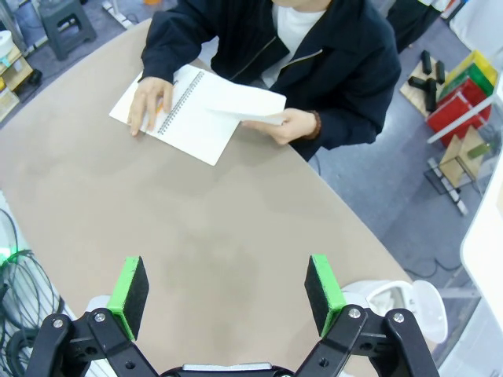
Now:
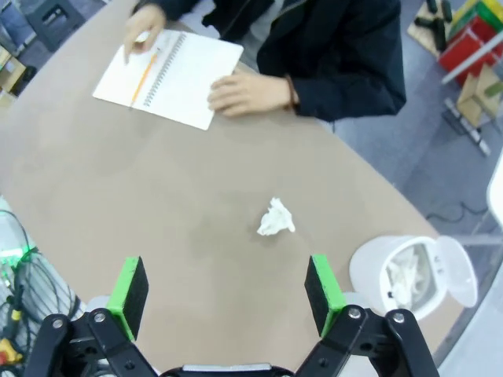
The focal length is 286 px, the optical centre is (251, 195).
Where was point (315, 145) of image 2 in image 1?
[309, 193]
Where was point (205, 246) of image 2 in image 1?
[199, 273]
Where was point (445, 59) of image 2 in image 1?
[433, 120]
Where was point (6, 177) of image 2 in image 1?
[8, 175]
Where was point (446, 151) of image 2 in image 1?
[425, 208]
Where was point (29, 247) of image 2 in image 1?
[18, 248]
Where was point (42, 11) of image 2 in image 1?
[58, 17]
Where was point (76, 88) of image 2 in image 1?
[92, 103]
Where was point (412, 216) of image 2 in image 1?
[390, 264]
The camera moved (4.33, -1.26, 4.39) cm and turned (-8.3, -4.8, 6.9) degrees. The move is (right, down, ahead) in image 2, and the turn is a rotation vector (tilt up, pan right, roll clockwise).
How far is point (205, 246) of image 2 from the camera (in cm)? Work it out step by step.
Match in image 1: (199, 273)
Lens distortion: small
With the camera's turn undone = (199, 273) rotated by (8.3, 4.8, -6.9) degrees = (231, 233)
Parallax in x = 231 - 205 = 26 px
Pixels from centre = 231 - 251 = -20 px
Depth = (focal length · move right - pixels from centre · move ahead) / parallax = (286 · 4.33 - (-20) · 4.39) / 26 = (1238.38 - (-87.8)) / 26 = 1326.18 / 26 = 51.0 cm
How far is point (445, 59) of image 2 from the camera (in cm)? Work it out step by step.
Match in image 1: (433, 120)
Lens distortion: too large to triangulate
Depth ≈ 149.4 cm
